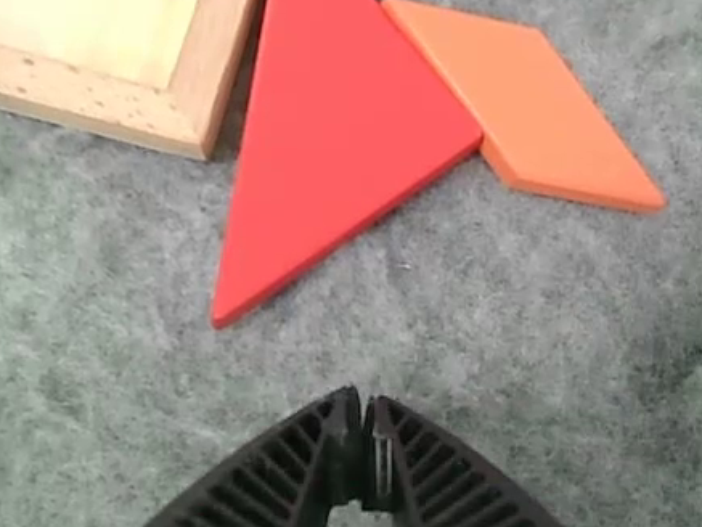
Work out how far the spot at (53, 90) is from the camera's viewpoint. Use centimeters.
14.8 cm

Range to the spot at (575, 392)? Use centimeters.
15.1 cm

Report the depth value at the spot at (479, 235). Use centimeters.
15.8 cm

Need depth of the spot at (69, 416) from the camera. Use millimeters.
143 mm

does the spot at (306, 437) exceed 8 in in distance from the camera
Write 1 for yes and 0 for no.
0

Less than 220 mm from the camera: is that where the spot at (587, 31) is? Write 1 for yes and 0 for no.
1

